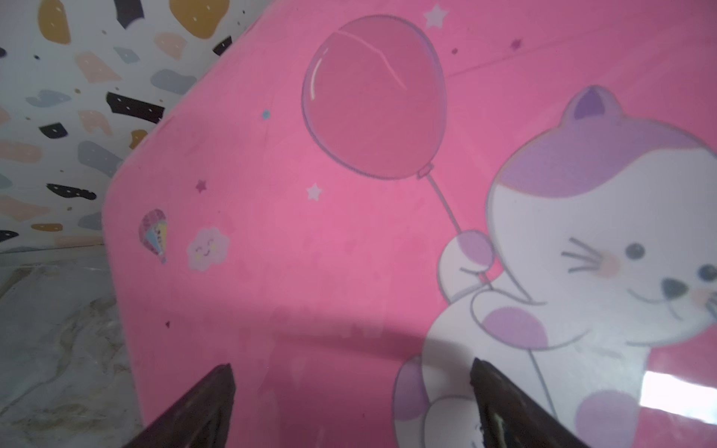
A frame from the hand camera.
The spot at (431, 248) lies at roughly 4 inches from the camera.
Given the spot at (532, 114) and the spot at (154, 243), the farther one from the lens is the spot at (154, 243).
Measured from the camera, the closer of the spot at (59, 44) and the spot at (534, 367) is the spot at (534, 367).
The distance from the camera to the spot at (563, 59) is 4 inches.
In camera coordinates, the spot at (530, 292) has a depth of 4 inches.
